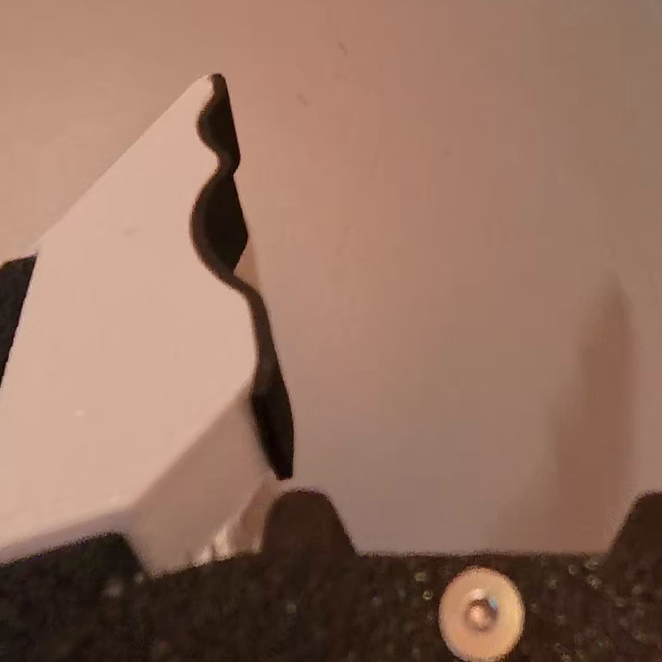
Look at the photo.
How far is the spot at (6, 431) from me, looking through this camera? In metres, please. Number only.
0.080
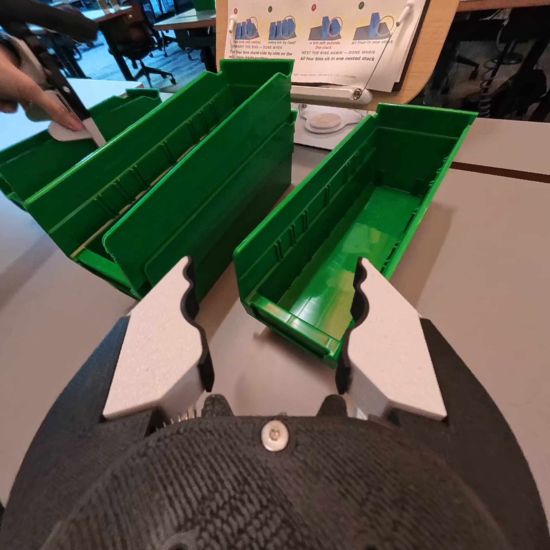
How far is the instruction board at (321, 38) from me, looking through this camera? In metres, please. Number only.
0.311
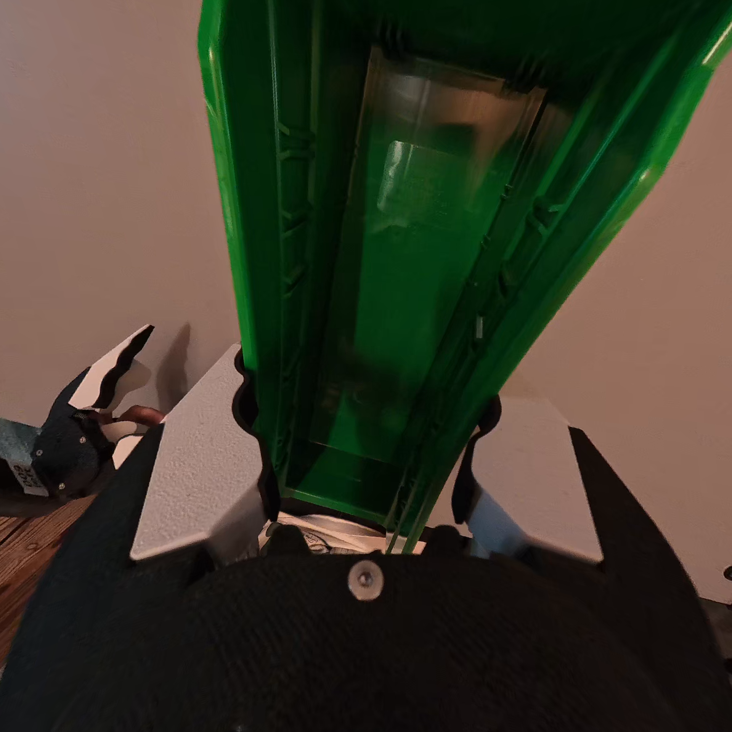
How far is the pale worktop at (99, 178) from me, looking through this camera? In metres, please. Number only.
0.317
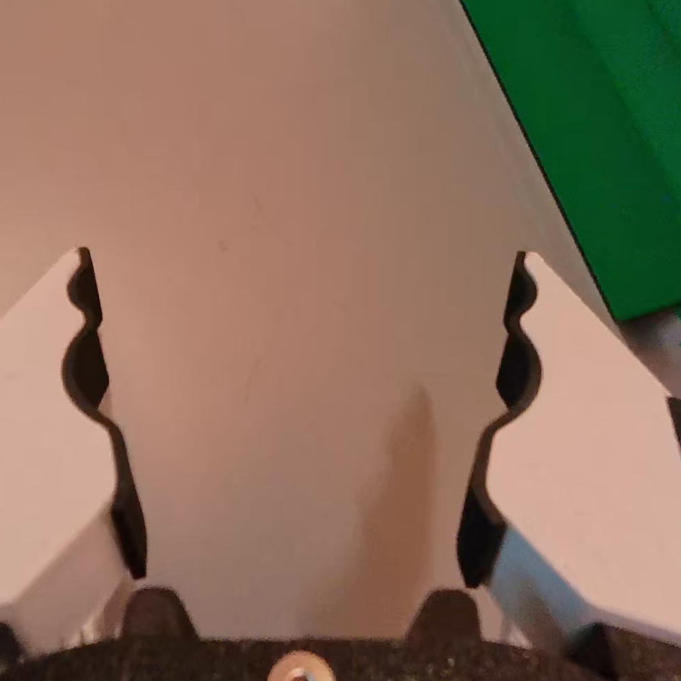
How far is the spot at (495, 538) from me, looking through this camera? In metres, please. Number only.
0.073
